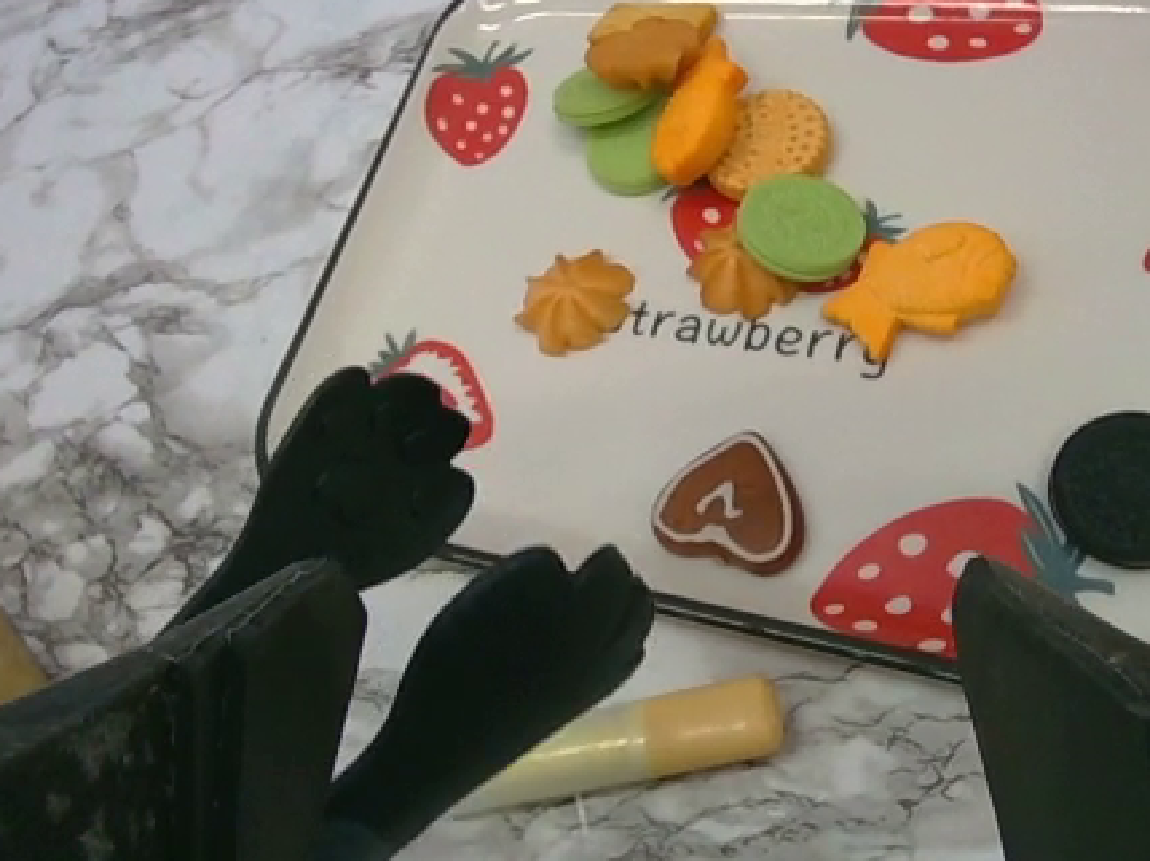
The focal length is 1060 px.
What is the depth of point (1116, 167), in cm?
35.3
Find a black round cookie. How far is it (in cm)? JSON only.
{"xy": [1135, 484], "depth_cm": 30.0}
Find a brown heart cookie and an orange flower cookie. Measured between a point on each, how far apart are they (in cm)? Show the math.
Brown heart cookie: at (727, 508), depth ≈ 33.7 cm
Orange flower cookie: at (575, 301), depth ≈ 38.8 cm
Difference in the image plane ≈ 9.1 cm
Depth difference = 38.8 - 33.7 = 5.1 cm
Total distance = √(difference in the image plane² + depth difference²) = √(9.1² + 5.1²) = 10.4 cm
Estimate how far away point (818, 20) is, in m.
0.414
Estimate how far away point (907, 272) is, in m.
0.343
